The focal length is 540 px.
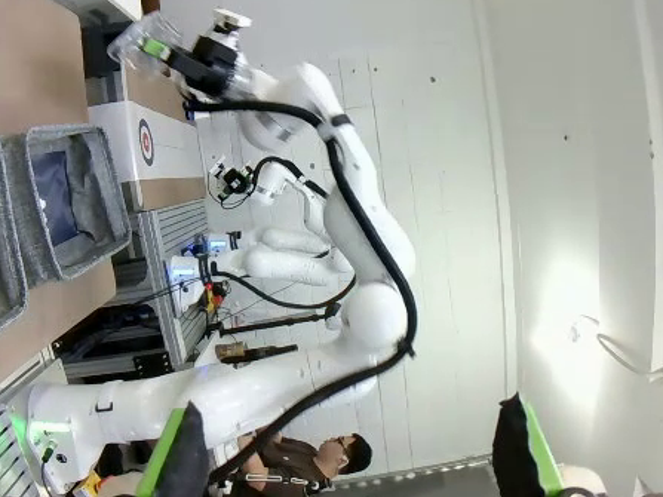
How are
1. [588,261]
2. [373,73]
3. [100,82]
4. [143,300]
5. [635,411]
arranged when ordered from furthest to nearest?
1. [373,73]
2. [588,261]
3. [635,411]
4. [143,300]
5. [100,82]

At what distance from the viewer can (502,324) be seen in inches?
154.65

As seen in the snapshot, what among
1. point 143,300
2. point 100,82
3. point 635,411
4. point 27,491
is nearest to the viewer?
point 27,491

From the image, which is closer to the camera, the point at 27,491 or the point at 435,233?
the point at 27,491

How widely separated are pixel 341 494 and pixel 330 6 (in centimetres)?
369.3

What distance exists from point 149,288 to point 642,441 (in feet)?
7.79

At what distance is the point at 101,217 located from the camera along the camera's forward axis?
0.92 m

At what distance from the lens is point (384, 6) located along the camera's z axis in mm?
3469

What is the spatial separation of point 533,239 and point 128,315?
2.51 meters

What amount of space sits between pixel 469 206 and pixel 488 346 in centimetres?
108.4

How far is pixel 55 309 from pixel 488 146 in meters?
3.41

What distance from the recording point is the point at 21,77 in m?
0.73

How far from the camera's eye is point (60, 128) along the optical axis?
73.1 cm

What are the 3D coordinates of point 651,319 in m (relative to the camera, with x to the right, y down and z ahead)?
(1.439, 0.302, 2.103)

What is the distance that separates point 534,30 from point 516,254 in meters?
1.57

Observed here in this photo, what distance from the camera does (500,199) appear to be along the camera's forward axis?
3766 mm

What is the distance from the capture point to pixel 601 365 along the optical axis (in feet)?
8.53

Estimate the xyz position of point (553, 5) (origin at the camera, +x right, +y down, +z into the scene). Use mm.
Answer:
(1200, -1321, 2532)

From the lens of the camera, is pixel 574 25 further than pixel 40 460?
Yes

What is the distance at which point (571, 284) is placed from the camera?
9.574ft

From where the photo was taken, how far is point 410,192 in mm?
3721

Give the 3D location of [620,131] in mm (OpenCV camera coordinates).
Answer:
(1329, -550, 2192)

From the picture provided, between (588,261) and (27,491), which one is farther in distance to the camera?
(588,261)
